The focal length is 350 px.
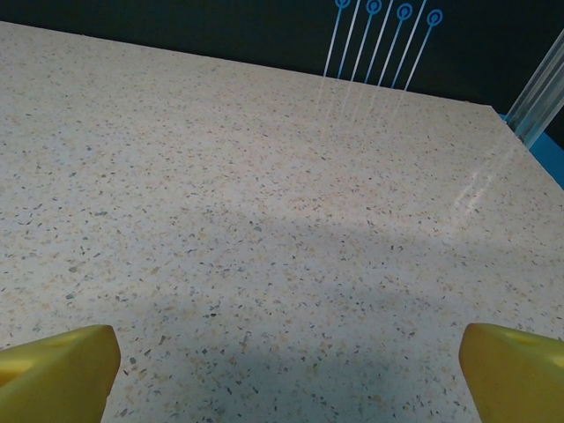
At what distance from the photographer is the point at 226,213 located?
0.785 ft

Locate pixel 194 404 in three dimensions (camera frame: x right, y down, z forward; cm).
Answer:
(-4.0, 8.4, 15.3)

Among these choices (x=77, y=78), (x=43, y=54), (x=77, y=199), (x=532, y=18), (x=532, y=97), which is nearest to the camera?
(x=77, y=199)

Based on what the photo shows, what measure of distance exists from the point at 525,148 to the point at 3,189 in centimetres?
48.7

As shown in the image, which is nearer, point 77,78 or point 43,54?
point 77,78

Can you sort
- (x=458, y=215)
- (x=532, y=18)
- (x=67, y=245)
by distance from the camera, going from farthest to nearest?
1. (x=532, y=18)
2. (x=458, y=215)
3. (x=67, y=245)

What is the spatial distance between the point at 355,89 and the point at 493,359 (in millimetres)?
395

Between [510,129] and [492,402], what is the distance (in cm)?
43.1

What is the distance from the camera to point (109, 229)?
0.21m

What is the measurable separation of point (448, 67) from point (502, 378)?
0.45 metres

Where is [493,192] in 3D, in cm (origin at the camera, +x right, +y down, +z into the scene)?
(19.1, -2.1, 31.2)

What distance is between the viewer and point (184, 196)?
24.5 centimetres

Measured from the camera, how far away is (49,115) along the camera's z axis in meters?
0.29

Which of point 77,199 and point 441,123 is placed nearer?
point 77,199

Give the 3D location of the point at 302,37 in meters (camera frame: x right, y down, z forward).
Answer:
(0.024, -0.215, 0.416)

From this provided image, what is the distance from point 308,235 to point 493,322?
126 millimetres

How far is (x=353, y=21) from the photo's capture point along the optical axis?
15.85 inches

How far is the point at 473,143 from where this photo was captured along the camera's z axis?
374 mm

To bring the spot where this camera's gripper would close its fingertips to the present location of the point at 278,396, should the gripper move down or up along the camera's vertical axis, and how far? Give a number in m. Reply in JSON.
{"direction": "down", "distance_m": 0.050}

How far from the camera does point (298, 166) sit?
0.29m

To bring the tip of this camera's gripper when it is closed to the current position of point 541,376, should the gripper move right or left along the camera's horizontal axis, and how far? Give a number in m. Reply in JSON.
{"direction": "right", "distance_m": 0.049}

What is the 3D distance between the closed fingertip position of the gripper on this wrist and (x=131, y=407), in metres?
0.10

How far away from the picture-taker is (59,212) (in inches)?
8.51

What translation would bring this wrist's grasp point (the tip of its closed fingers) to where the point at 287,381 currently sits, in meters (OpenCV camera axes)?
(0.001, 0.046, 0.073)

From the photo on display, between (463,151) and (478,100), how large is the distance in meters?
0.15

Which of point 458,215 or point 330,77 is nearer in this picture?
point 458,215

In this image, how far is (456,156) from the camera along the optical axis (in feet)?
1.14
